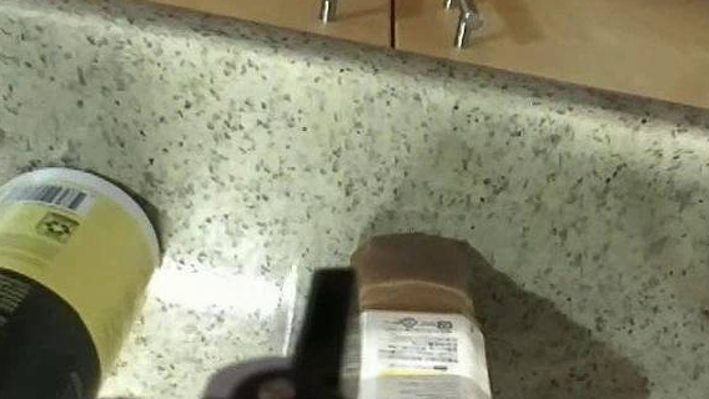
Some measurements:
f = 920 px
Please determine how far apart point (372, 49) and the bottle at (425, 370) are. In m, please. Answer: 0.164 m.
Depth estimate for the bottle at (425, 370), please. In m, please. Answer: 0.335 m.
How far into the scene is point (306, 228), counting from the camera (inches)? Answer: 17.7 in.
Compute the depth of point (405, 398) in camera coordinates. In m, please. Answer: 0.318 m.
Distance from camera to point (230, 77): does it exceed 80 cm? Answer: No.
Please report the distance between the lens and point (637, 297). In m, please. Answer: 0.460 m.
